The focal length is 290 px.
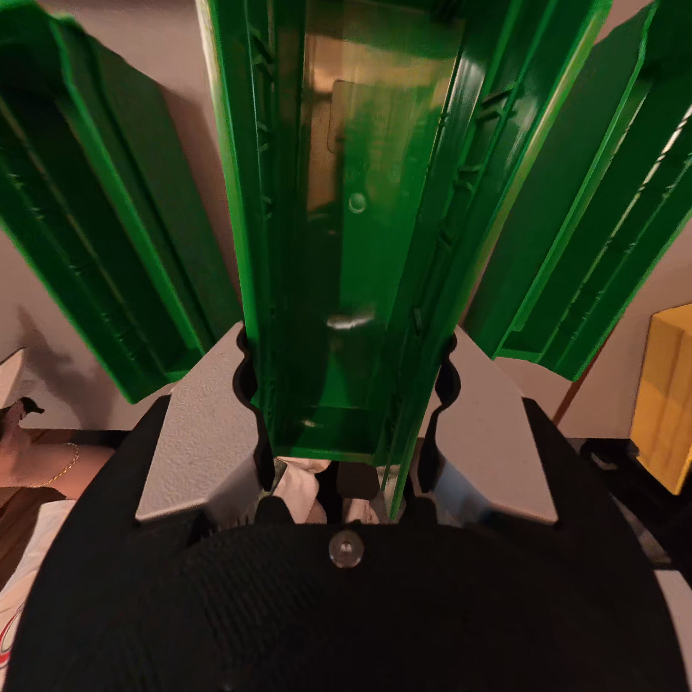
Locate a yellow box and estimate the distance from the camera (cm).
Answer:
(662,396), 40.9 cm

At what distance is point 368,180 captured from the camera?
167 millimetres

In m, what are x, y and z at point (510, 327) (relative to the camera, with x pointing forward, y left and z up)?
(0.279, -0.158, 0.018)

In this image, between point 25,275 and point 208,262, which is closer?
point 208,262

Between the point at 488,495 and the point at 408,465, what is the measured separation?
0.352ft

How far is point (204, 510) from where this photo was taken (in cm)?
6.0

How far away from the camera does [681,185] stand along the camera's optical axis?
23.1 cm

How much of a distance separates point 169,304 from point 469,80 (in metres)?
0.360

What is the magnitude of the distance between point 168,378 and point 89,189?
0.667 ft

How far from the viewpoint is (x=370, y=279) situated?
197 millimetres

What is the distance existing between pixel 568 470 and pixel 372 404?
0.579 ft

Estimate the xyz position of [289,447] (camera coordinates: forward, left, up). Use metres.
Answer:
(0.218, 0.043, -0.076)

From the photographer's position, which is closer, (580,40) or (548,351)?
(580,40)

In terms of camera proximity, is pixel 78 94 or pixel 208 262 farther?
pixel 208 262

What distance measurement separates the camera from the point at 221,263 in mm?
343

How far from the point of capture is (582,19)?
2.86 inches

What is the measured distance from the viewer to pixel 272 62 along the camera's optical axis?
0.365ft

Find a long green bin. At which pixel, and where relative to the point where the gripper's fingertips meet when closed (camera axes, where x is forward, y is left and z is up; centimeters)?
(355, 262), offset (3.8, -0.7, 4.1)

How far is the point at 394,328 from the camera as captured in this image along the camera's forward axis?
0.658 feet
